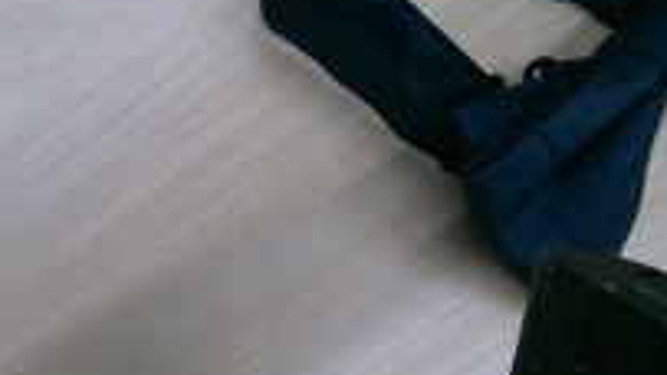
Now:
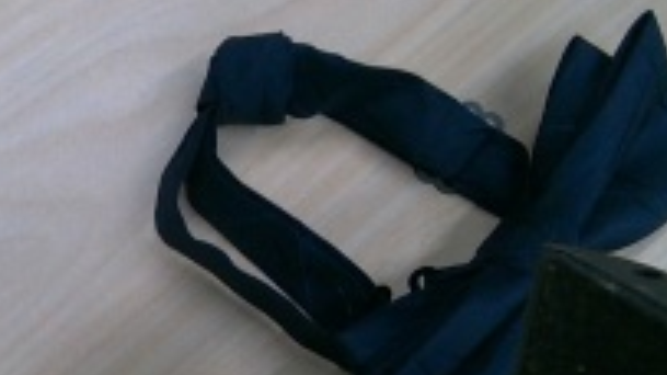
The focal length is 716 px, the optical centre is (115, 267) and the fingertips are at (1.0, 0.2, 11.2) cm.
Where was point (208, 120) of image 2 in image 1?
out of view
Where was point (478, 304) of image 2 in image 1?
[600, 90]
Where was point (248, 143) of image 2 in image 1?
out of view
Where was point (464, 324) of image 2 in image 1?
[588, 103]
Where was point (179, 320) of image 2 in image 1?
[278, 109]
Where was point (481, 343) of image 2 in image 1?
[604, 127]
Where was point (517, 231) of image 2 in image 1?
[644, 23]
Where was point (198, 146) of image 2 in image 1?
out of view
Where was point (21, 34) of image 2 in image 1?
out of view
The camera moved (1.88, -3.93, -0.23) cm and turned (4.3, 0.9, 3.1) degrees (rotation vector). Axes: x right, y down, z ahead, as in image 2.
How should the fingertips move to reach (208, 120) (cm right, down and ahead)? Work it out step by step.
Match in image 1: out of view, so can't triangulate
Depth by eye ≈ 17.3 cm
Right of the camera = (x − centre x) × depth / focal length = (208 − 115) × 17.3 / 716 = 2.2 cm
Down from the camera = (y − centre y) × depth / focal length = (120 − 267) × 17.3 / 716 = -3.6 cm
From the fingertips = (right, down, depth) − fingertips = (2.2, -3.6, 17.3) − (1.0, 0.2, 11.2) = (1.2, -3.8, 6.1) cm
Between the fingers? no
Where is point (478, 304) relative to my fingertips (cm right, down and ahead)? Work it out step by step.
Match in image 1: (600, 90)
Lens distortion: small
With the camera's turn undone = (600, 90) rotated by (-4.3, -0.9, -3.1) degrees = (567, 123)
Disparity in y = 123 − 304 = -181 px
Pixels from centre = 123 − 267 = -144 px
Depth = (focal length × move down − pixels from centre × move ahead) / disparity = (716 × (-3.93) − (-144) × (-0.23)) / (-181) = (-2813.88 − 33.12) / (-181) = -2847 / (-181) = 15.7 cm
Right of the camera = (x − centre x) × depth / focal length = (478 − 115) × 15.7 / 716 = 8.0 cm
Down from the camera = (y − centre y) × depth / focal length = (304 − 267) × 15.7 / 716 = 0.8 cm
From the fingertips = (right, down, depth) − fingertips = (8.0, 0.8, 15.7) − (1.0, 0.2, 11.2) = (7.0, 0.6, 4.5) cm
Between the fingers? no
